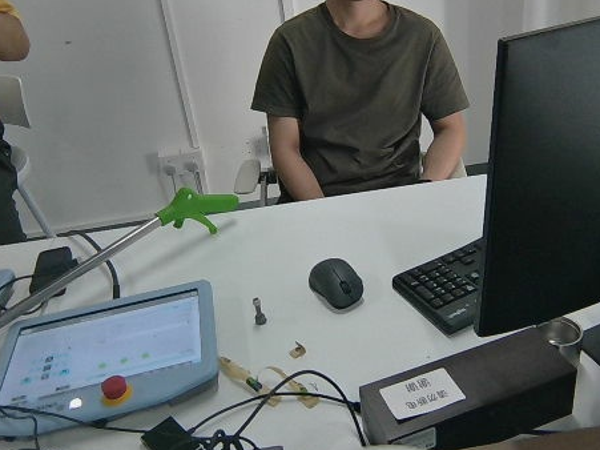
Of pixel (56, 143) and pixel (337, 147), is the latter farther from the camera? -> No
Of pixel (73, 195) and pixel (518, 376), is the latter farther from the camera? -> No
Of pixel (463, 413) and pixel (165, 21), is the latter farther from the camera? -> Yes
How far does pixel (73, 195) sit from pixel (165, 21)? -> ~2.6 feet
What's the distance from my viewpoint to pixel (548, 261)? -> The depth is 2.0 feet.
